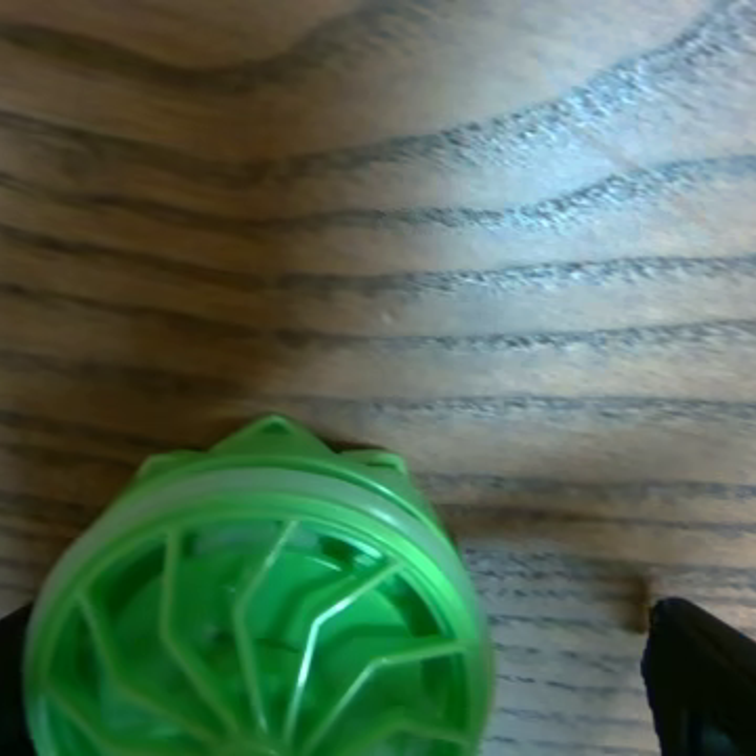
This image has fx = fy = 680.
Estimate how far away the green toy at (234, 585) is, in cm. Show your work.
Actual size ~ 4.6 cm
Edge pixels: (45, 585), (471, 585)
Apparent size = 471 - 45 = 426 px
Depth = focal length * actual size / apparent size = 680 * 4.6 / 426 = 7.3 cm
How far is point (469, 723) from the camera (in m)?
0.08
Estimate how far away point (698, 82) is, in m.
0.08
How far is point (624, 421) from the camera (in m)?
0.09
